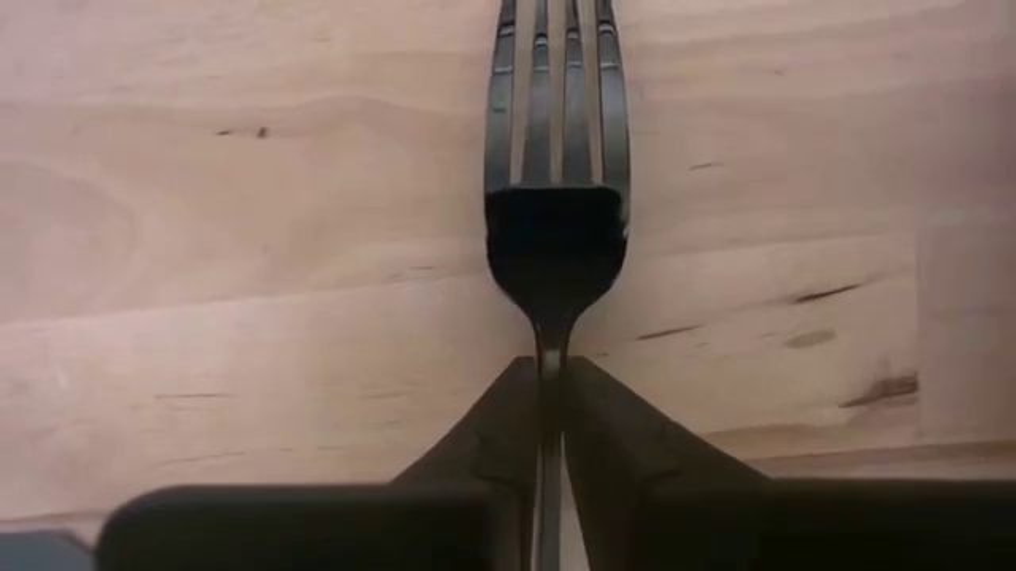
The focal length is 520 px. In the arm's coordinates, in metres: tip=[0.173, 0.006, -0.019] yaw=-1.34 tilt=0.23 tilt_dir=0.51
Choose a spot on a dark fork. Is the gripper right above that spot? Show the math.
Dark fork: at (551, 238)
Where the gripper would land: (555, 377)
Error right in the picture ≈ -0.001 m
Error up in the picture ≈ 0.030 m
Picture right, in the arm's axes = (cos(yaw), sin(yaw)) = (cos(-1.34), sin(-1.34)) = (0.229, -0.973)
Picture up, in the arm's axes = (-sin(yaw), cos(yaw)) = (0.973, 0.229)
Move = error right × picture right + error up × picture up = -0.001 × (0.229, -0.973) + 0.030 × (0.973, 0.229) = (0.029, 0.008) m
Goal = tip + move = (0.173, 0.006) + (0.029, 0.008) = (0.202, 0.014) m
Distance to move = √(0.029² + 0.008²) = 0.030 m
Lined up (within 0.02 m)? 0.030 ≥ 0.02, so no
